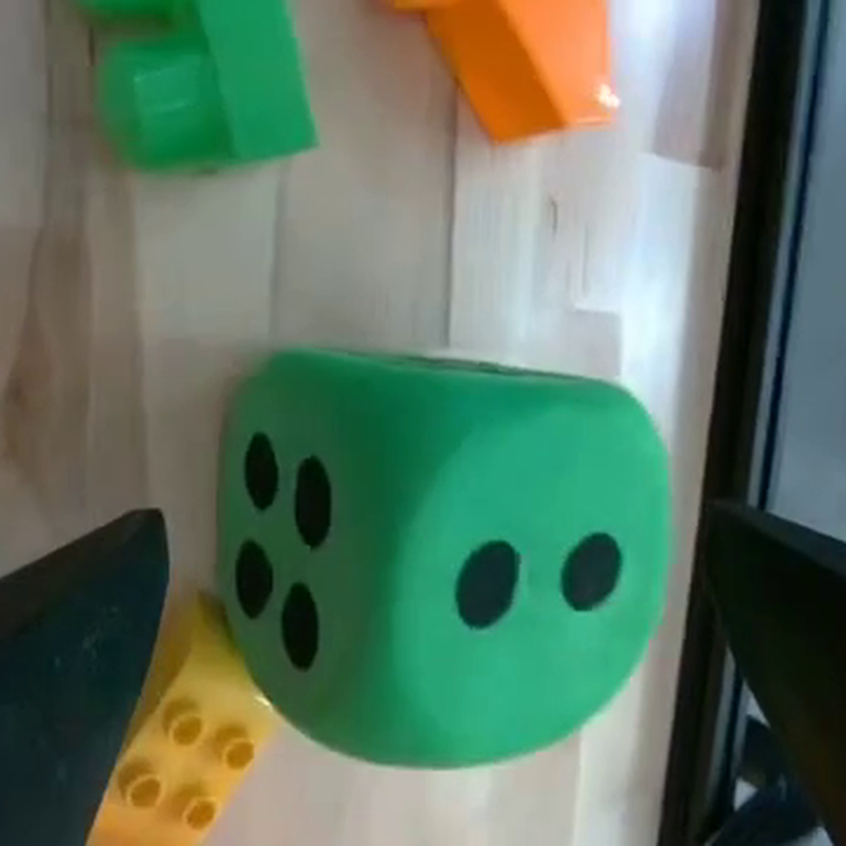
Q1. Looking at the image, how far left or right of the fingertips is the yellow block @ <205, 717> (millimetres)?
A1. 52mm to the left

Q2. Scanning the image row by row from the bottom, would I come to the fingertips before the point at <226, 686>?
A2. no

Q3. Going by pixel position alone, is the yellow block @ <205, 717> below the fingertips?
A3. yes

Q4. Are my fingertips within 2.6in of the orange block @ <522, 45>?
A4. no

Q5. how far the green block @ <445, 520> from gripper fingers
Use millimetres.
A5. about 26mm

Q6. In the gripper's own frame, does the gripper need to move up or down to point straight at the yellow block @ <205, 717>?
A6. down

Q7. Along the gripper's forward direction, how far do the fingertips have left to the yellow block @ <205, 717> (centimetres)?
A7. about 4.9cm

